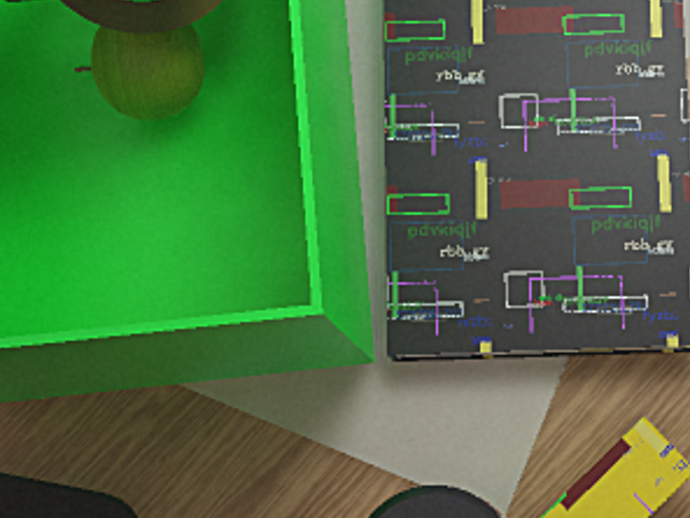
Give me the depth of the point at (304, 290). Answer in a sentence.
=> I'd estimate 75.1 cm.
Estimate the distance between the camera and the point at (474, 211). Answer in a sentence.
=> I'd estimate 72.1 cm.
What's the distance to the point at (318, 325) from the camera position? Tell me briefly.
=> Somewhere near 60.5 cm.
Are the camera and the point at (588, 68) more than 100 cm apart? Write 1 for yes and 0 for no.
=> 0
Find the distance between the point at (54, 33) and the point at (588, 68). Answer in a sentence.
=> The distance is about 29.2 cm.
Kindly provide the distance between the point at (474, 211) and the point at (192, 381). Tell me briefly.
=> ~17.0 cm
Find the distance between the point at (192, 381) and the camera. Tell me briefly.
=> 75.0 cm, roughly.
